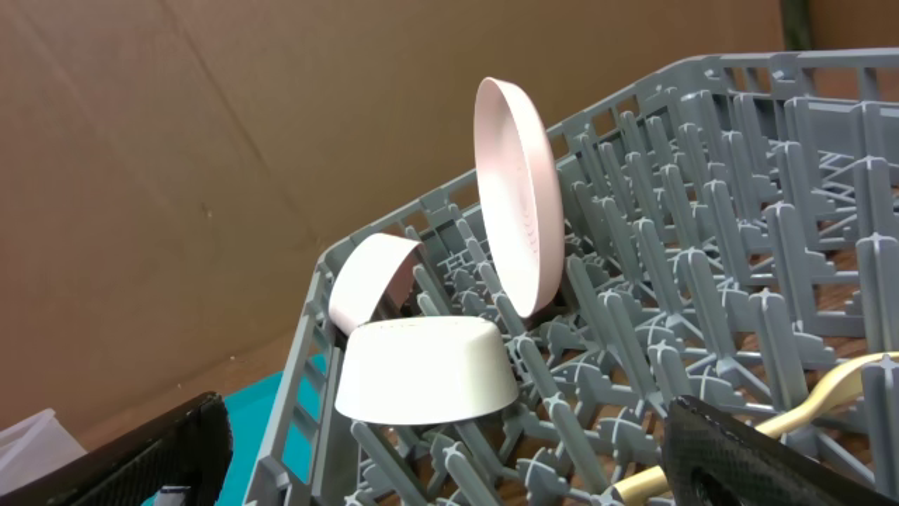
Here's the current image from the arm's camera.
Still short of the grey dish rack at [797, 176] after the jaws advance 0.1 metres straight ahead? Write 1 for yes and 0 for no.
1
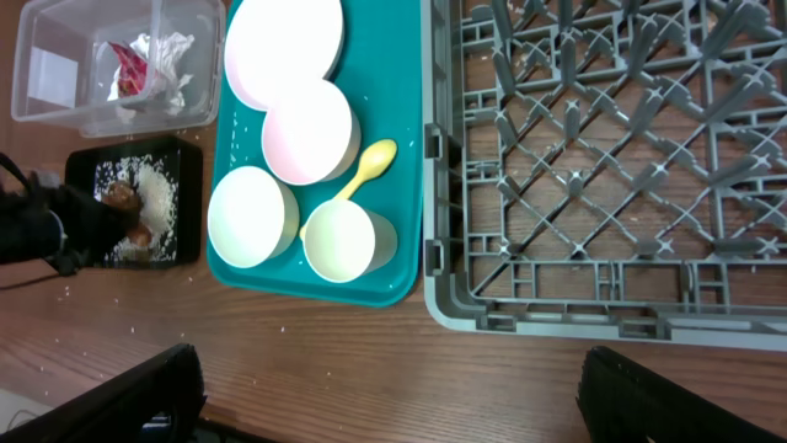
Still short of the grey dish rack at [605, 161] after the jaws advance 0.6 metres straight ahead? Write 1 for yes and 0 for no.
0
